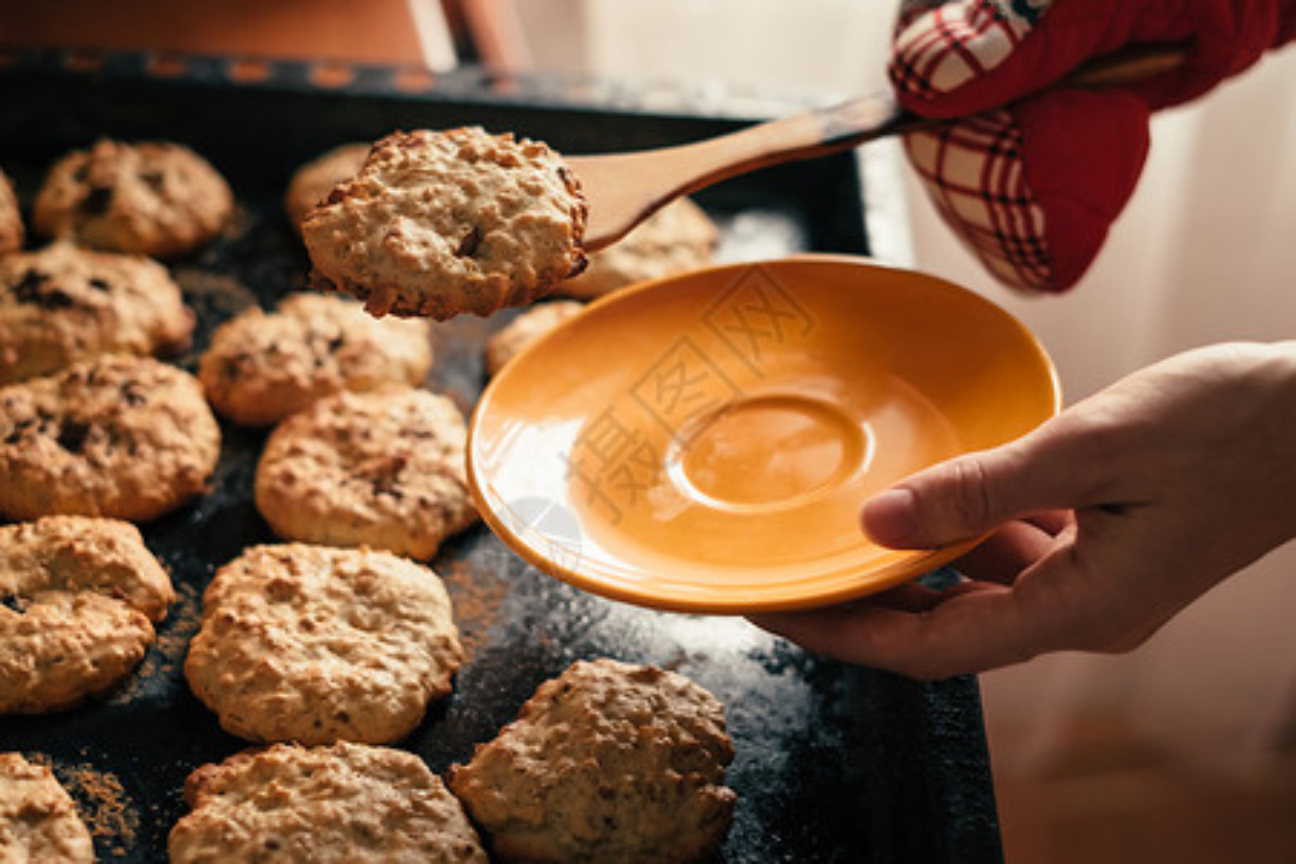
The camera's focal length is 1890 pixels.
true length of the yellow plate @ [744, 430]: 6.5 in
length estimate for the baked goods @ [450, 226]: 2.8 in
